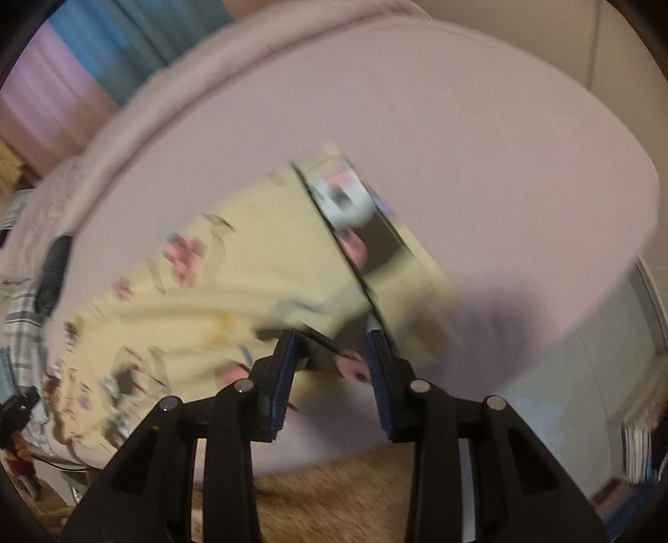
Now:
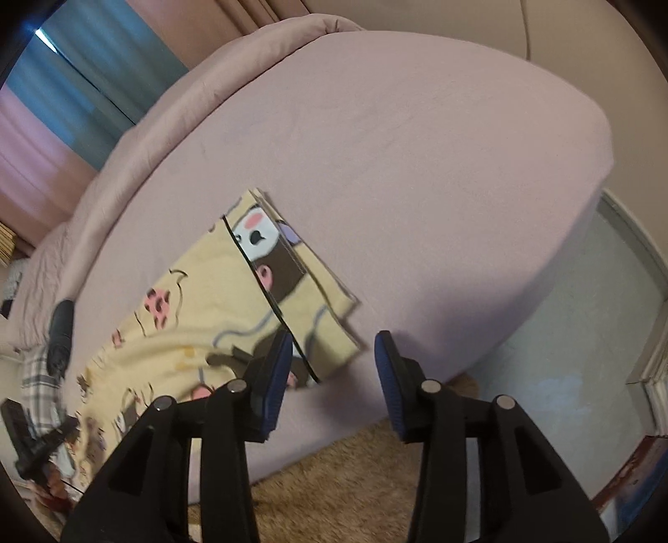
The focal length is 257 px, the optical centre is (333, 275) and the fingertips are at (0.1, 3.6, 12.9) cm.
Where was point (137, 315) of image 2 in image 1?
[152, 264]
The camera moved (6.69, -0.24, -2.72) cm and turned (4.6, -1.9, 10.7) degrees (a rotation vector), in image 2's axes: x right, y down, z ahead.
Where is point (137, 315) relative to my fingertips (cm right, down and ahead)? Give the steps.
Same point in image 1: (152, 264)
Lens distortion: too large to triangulate
Depth ~ 21.9 cm
Right of the camera ~ -21.4 cm
Down from the camera ~ 4.4 cm
From the fingertips = (right, down, depth) - fingertips = (-21.4, 4.4, 21.9) - (0.1, 3.6, 12.9) = (-21.5, 0.8, 9.0) cm
If I closed now, would that point be between the fingertips? no
